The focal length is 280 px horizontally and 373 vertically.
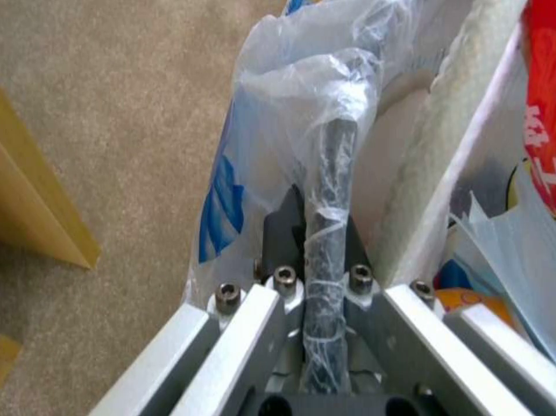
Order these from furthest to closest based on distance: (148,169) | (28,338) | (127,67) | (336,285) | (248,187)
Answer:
(127,67) → (148,169) → (28,338) → (248,187) → (336,285)

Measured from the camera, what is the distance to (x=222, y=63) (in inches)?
24.63

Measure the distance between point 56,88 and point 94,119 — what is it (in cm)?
9.5

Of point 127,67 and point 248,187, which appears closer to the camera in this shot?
point 248,187

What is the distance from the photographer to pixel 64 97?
52.2 centimetres

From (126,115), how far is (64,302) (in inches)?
10.55

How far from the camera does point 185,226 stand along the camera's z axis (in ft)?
1.503

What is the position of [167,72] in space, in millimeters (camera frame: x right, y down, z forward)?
(-227, -210, 590)

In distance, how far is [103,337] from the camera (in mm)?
377

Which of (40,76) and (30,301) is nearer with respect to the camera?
(30,301)

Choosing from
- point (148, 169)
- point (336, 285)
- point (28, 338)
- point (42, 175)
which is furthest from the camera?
point (148, 169)

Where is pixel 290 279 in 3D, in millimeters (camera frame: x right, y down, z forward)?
(5, 19, 101)

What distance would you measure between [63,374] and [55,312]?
65 mm

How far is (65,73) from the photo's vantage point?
0.545 metres

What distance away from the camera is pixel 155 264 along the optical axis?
0.427 meters

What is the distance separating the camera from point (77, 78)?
545 millimetres

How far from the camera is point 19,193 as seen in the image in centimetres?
29.3

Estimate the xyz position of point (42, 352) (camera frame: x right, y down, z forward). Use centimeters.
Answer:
(-29.8, 13.8, 35.8)

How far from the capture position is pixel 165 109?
55.0 cm

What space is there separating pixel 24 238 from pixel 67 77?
283mm

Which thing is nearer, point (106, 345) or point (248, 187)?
point (248, 187)

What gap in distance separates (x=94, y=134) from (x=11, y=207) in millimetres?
210

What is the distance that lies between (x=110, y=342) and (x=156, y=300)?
67mm
